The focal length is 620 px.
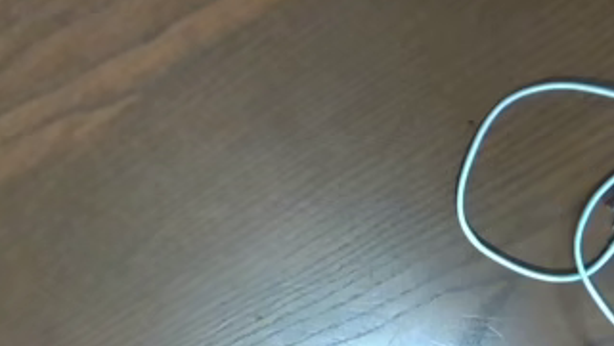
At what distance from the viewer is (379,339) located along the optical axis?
1.052ft

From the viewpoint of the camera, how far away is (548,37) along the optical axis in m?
0.31

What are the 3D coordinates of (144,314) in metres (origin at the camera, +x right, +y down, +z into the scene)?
(-0.088, 0.076, 0.325)

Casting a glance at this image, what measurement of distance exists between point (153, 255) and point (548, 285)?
20.3 cm

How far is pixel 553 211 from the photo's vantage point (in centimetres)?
31.3

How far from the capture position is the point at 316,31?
31.2 centimetres

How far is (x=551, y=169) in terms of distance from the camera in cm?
31.1

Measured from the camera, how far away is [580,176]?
0.31 meters

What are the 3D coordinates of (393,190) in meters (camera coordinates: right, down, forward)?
(0.043, 0.009, 0.315)

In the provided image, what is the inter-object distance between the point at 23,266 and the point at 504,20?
0.906 feet

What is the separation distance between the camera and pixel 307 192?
0.32 meters

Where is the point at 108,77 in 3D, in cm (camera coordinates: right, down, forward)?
(-10.2, -4.8, 31.7)

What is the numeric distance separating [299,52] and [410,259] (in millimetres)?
117

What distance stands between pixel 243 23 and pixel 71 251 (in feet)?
0.49

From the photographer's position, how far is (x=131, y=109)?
1.042 ft

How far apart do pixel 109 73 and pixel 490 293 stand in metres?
0.22

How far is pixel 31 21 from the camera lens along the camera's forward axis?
1.038 ft

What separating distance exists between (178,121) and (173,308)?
0.325ft
